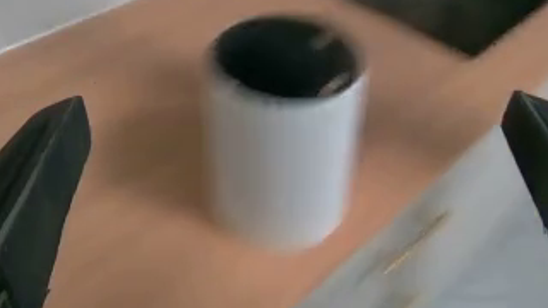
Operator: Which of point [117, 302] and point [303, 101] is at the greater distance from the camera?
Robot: point [117, 302]
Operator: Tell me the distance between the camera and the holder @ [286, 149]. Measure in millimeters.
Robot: 492
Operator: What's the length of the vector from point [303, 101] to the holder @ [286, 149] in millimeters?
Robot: 50
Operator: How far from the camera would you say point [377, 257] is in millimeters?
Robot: 683
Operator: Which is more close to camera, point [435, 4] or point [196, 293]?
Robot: point [196, 293]
